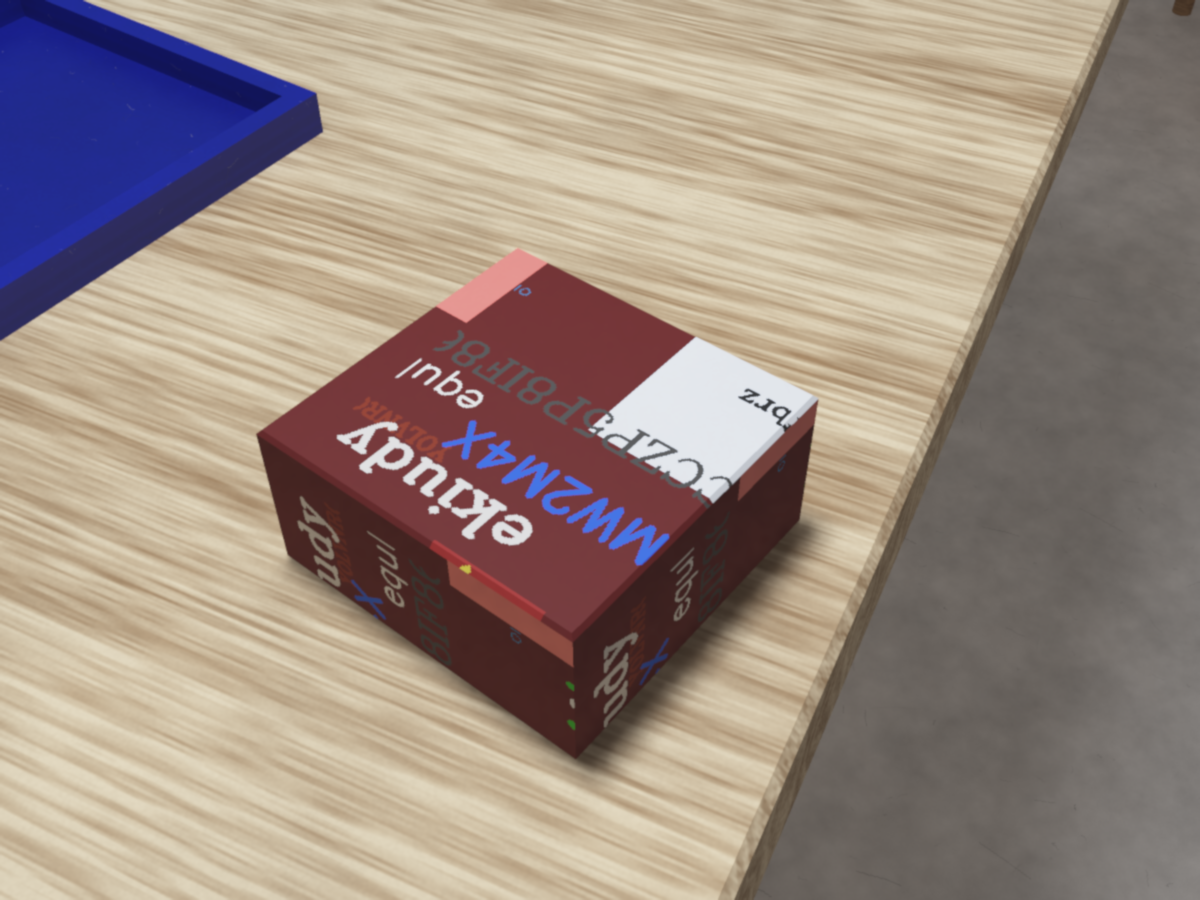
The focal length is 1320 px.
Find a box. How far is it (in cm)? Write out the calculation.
Position in the image: (541, 489)
Opposite edges: (374, 350), (724, 598)
Span in the image = √((724 − 374)² + (598 − 350)²) = 429 px
Physical span ≈ 7.5 cm
Distance = focal length × physical span / span in the image = 1320 × 7.5 / 429 = 23.1 cm
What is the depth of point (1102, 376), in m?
1.42
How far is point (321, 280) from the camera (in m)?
0.30
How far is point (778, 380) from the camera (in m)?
0.23
